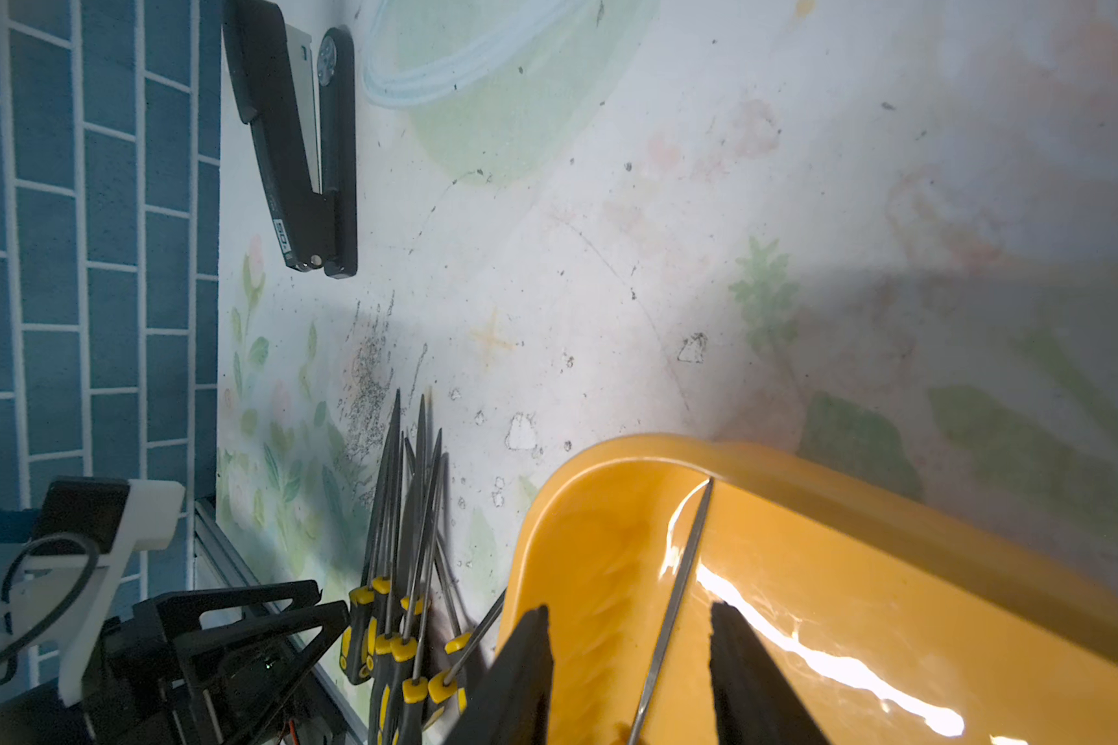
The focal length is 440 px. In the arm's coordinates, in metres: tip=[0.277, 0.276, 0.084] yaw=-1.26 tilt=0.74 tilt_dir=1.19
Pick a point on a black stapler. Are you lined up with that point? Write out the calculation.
Black stapler: at (307, 181)
Going straight down, the gripper lands at: (734, 529)
Offset right in the picture: about -0.270 m
Offset up in the picture: about 0.160 m
Picture right, in the arm's axes = (cos(yaw), sin(yaw)) = (cos(-1.26), sin(-1.26)) = (0.306, -0.952)
Picture up, in the arm's axes = (-sin(yaw), cos(yaw)) = (0.952, 0.306)
Move = offset right * picture right + offset up * picture up = -0.270 * (0.306, -0.952) + 0.160 * (0.952, 0.306) = (0.070, 0.306) m
Goal = tip + move = (0.277, 0.276) + (0.070, 0.306) = (0.347, 0.582) m
Length of the move = sqrt(0.070^2 + 0.306^2) = 0.314 m
Lined up (within 0.02 m)? 0.314 >= 0.02, so no
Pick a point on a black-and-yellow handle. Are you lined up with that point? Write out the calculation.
Black-and-yellow handle: at (360, 633)
Going straight down, the gripper lands at: (734, 529)
Offset right in the picture: about -0.243 m
Offset up in the picture: about -0.111 m
Picture right, in the arm's axes = (cos(yaw), sin(yaw)) = (cos(-1.26), sin(-1.26)) = (0.306, -0.952)
Picture up, in the arm's axes = (-sin(yaw), cos(yaw)) = (0.952, 0.306)
Move = offset right * picture right + offset up * picture up = -0.243 * (0.306, -0.952) + (-0.111) * (0.952, 0.306) = (-0.180, 0.197) m
Goal = tip + move = (0.277, 0.276) + (-0.180, 0.197) = (0.097, 0.473) m
Length of the move = sqrt((-0.180)^2 + 0.197^2) = 0.267 m
Lined up (within 0.02 m)? 0.267 >= 0.02, so no
